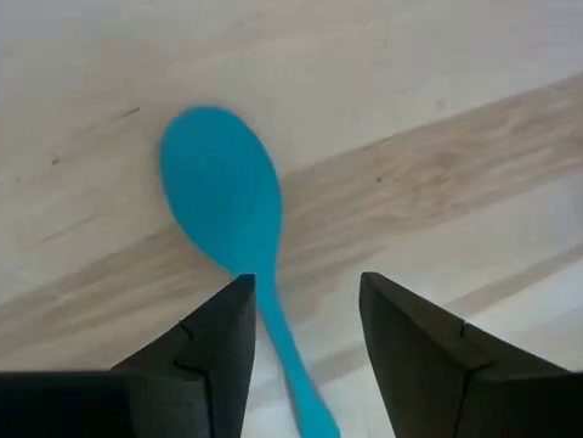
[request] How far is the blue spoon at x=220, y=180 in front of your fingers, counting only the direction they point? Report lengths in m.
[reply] The gripper's remaining advance to be level with the blue spoon at x=220, y=180 is 0.040 m.
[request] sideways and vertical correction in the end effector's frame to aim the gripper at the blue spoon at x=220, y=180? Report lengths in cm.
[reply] The sideways and vertical offset from the gripper's axis to the blue spoon at x=220, y=180 is 3.1 cm to the left and 2.2 cm up.
